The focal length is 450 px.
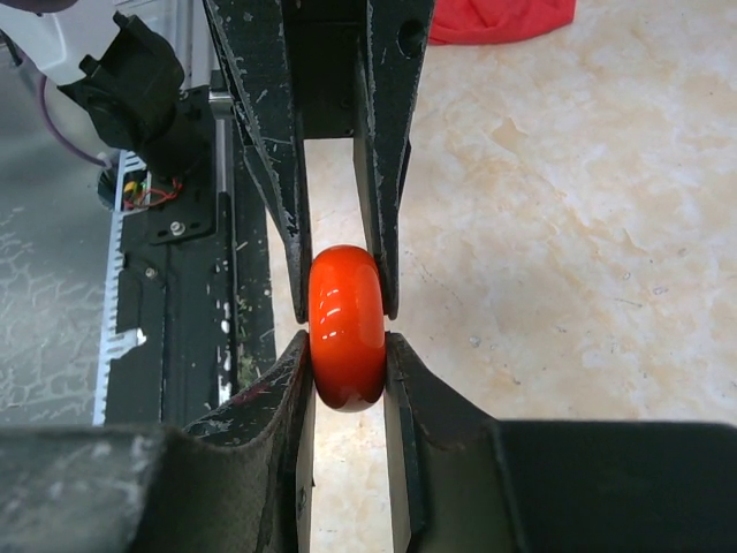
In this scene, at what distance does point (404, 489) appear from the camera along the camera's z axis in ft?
0.298

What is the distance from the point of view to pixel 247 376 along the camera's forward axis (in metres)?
0.394

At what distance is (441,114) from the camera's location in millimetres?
446

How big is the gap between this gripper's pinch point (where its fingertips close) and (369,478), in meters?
0.223

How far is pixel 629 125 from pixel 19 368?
0.607m

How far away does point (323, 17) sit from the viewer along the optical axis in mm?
136

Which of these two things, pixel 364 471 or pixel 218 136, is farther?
pixel 218 136

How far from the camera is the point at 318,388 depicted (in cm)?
12.0

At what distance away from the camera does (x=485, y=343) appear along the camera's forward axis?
1.159 ft

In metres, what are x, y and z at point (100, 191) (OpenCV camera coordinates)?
(-0.294, -0.097, 0.491)

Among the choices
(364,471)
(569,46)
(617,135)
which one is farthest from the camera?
(569,46)

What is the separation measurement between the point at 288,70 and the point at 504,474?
11.2 centimetres

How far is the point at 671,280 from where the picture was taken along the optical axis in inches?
13.51

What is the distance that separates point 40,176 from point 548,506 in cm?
64.0

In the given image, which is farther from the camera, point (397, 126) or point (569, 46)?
point (569, 46)

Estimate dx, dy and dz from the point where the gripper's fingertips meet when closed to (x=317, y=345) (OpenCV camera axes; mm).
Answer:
(-9, -3, -33)

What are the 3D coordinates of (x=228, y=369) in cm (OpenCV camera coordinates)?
(-12.0, 7.6, 38.6)

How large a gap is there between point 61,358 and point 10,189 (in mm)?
242

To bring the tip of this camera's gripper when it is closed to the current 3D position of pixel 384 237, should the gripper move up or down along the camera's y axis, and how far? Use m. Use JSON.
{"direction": "up", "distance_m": 0.033}

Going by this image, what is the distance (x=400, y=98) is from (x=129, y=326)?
0.383 m

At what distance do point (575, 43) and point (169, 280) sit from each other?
0.462 m

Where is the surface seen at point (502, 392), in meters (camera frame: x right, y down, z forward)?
(0.100, 0.084, 0.337)

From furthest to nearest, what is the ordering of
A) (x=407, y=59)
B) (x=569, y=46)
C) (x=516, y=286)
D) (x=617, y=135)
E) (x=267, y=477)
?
(x=569, y=46)
(x=617, y=135)
(x=516, y=286)
(x=407, y=59)
(x=267, y=477)

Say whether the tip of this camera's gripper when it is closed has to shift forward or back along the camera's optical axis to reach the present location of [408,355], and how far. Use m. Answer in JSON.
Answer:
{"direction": "back", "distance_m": 0.030}

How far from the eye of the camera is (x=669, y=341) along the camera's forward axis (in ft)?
1.074

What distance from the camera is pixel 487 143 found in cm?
42.3
